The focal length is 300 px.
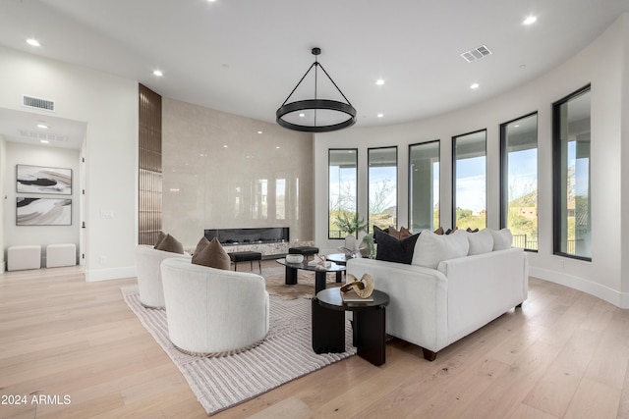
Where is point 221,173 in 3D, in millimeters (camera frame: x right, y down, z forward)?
(-2102, -823, 6820)

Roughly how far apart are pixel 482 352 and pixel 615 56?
4.13 metres

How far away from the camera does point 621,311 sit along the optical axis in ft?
11.4

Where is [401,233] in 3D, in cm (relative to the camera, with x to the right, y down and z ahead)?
(94, 25, 325)

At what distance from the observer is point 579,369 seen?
2174 mm

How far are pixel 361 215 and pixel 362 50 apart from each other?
4.59 metres

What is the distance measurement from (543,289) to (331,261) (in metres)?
3.11

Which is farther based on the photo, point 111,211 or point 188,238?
point 188,238

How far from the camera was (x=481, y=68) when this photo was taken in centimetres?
477

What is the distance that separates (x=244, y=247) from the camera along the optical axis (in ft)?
23.0

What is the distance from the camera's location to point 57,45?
416 cm

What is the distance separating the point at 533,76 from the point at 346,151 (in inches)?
172

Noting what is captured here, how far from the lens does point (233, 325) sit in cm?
233

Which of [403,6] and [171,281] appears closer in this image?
[171,281]

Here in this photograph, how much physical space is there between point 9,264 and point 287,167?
5943mm

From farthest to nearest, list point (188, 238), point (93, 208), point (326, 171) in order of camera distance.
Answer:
point (326, 171)
point (188, 238)
point (93, 208)

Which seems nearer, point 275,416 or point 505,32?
point 275,416

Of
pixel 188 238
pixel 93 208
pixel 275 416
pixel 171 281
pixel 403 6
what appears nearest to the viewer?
pixel 275 416

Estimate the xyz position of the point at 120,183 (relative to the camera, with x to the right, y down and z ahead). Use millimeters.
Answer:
(-3333, -439, 5176)

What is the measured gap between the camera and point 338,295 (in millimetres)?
2436

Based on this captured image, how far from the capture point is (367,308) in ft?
7.04

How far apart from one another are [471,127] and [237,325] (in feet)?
20.8

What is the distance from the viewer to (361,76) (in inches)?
199
